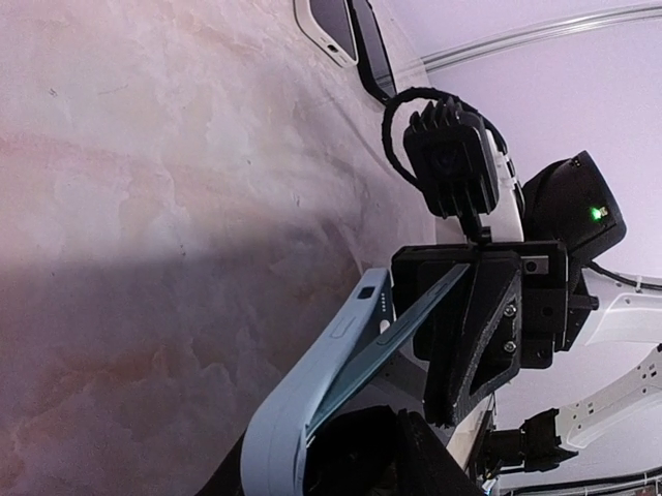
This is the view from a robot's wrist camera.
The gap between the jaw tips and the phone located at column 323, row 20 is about 259 mm.
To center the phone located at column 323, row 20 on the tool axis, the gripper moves 7 mm left and 136 mm up.
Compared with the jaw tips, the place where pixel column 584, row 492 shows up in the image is lower.
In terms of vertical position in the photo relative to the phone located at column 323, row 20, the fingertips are further down.
